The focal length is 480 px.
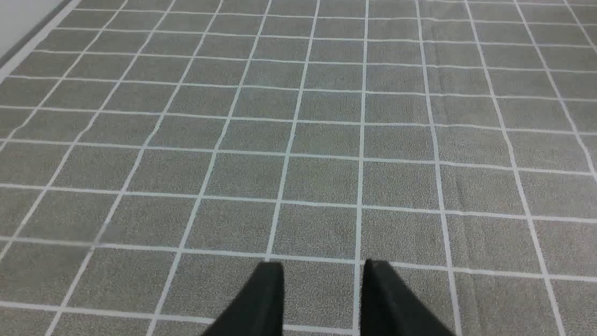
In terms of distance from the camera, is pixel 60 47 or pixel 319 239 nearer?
pixel 319 239

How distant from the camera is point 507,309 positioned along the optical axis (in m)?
0.240

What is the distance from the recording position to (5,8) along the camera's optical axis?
42.4 centimetres

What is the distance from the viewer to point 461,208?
288 mm

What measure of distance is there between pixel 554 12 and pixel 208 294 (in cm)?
41.7

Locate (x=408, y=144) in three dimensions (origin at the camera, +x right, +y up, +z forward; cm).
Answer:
(7.5, 1.6, 33.0)

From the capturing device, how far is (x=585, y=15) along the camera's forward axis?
0.454m

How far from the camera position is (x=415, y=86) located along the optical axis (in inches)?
14.91

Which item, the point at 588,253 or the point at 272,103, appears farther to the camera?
the point at 272,103

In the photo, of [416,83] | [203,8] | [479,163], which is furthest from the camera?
[203,8]

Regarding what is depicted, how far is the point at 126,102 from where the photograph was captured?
37.1 centimetres

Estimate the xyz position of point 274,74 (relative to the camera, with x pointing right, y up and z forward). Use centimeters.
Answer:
(-2.0, 7.6, 39.4)

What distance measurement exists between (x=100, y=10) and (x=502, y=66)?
0.376 metres

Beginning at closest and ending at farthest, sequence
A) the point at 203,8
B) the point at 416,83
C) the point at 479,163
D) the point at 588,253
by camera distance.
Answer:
1. the point at 588,253
2. the point at 479,163
3. the point at 416,83
4. the point at 203,8

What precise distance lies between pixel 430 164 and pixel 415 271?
0.085 meters

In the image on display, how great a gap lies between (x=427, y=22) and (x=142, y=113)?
270 millimetres

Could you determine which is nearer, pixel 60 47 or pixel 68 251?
pixel 68 251

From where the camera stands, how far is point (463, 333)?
0.759 ft

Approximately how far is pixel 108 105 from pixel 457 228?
10.41 inches

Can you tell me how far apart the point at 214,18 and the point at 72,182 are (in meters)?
0.224

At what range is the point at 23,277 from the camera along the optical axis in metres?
0.262

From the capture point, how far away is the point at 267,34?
0.441m

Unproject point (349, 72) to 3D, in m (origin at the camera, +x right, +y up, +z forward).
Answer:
(0.041, 0.078, 0.394)
